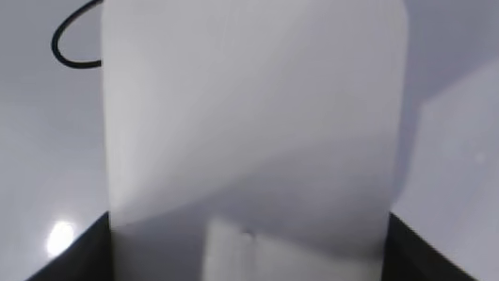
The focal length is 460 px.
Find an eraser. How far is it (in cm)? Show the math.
Pixel: (251, 120)
Opposite edges: (107, 166), (394, 166)
Span in the image = 394 − 107 = 287 px
Physical span ≈ 5.9 cm
Depth = focal length × physical span ÷ span in the image = 460 × 5.9 ÷ 287 = 9.5 cm
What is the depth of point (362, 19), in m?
0.09
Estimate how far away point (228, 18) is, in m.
0.09
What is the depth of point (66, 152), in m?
0.18
